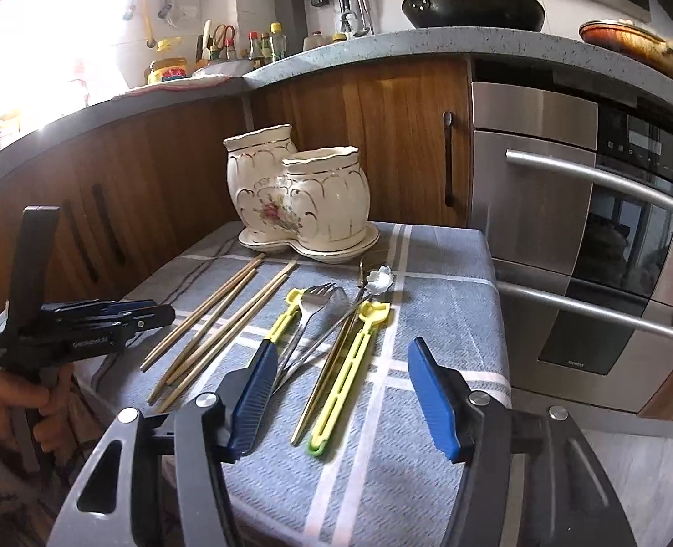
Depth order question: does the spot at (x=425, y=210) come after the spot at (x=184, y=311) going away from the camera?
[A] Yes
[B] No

A

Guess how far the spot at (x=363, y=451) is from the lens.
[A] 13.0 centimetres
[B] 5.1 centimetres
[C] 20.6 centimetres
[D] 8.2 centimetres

A

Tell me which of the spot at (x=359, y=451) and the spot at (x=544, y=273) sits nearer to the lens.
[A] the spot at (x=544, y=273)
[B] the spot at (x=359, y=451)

B

